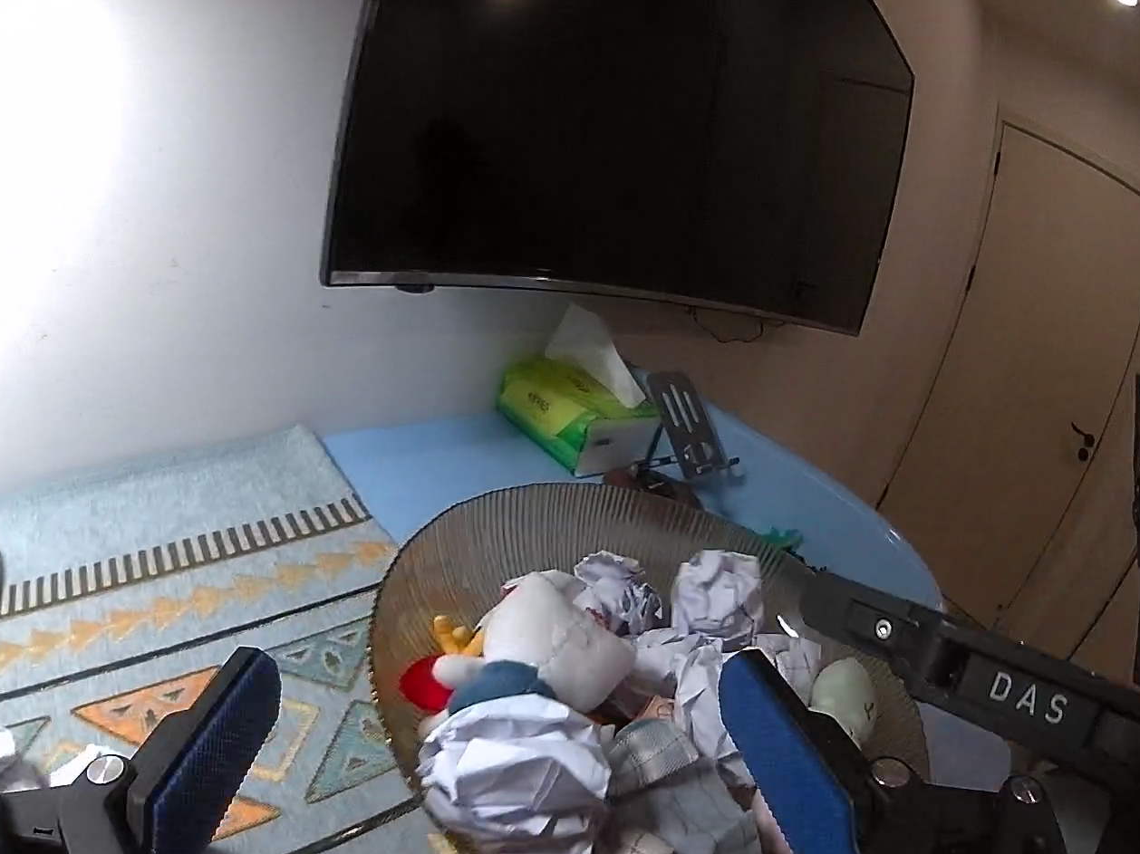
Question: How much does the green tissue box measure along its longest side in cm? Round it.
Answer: 15 centimeters

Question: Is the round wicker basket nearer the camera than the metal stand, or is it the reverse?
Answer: the round wicker basket

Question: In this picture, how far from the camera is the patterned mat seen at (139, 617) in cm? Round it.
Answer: 25 centimeters

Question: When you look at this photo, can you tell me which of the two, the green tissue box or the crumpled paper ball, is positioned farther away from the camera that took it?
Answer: the green tissue box

